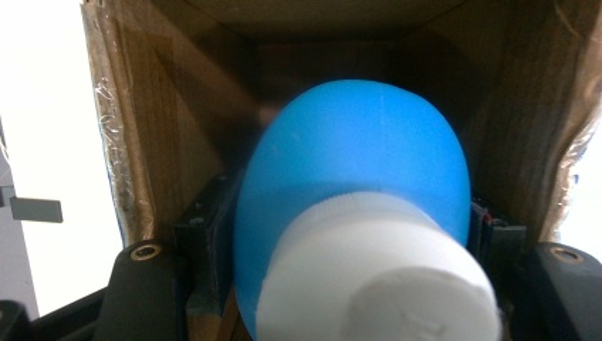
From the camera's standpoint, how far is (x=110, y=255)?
0.922 feet

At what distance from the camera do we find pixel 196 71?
0.282 ft

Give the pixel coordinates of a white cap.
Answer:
[376,277]

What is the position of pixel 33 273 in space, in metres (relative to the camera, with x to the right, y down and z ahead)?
(-0.255, 0.098, 0.291)

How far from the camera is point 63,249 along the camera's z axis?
28.2cm

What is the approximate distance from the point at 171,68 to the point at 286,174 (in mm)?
36

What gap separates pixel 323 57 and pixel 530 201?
0.175m

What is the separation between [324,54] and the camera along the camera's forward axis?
0.214 m

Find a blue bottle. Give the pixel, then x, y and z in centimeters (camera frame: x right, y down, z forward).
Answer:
[355,162], at (1.2, -0.2, 6.9)

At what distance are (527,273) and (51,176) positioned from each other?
13.02 inches

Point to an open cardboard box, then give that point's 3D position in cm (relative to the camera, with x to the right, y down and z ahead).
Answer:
(162, 120), at (-3.1, -1.1, 6.8)

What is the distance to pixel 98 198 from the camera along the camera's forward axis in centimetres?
26.6

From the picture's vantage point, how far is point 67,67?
0.238 metres

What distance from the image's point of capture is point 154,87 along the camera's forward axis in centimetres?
6.4

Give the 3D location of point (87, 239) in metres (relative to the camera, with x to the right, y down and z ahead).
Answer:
(-0.195, 0.062, 0.278)

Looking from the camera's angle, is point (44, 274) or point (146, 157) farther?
point (44, 274)

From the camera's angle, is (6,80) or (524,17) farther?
(6,80)

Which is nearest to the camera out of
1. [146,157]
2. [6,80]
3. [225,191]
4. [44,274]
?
[146,157]

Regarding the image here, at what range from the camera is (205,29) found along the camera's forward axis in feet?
0.301

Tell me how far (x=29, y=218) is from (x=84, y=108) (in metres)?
0.121
